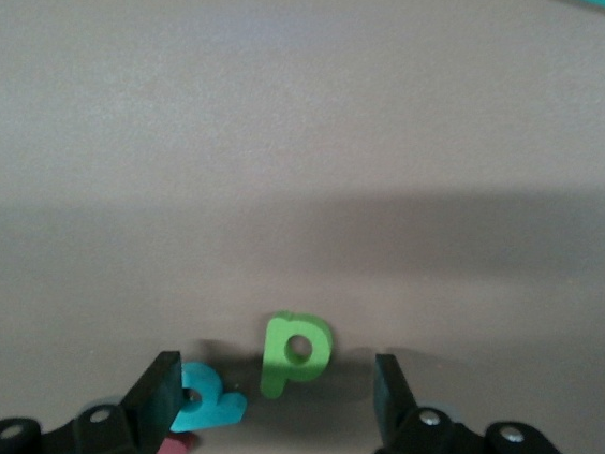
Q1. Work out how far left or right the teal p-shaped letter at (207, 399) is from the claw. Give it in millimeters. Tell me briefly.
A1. About 28 millimetres left.

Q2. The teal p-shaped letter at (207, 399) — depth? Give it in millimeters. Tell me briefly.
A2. About 159 millimetres from the camera.

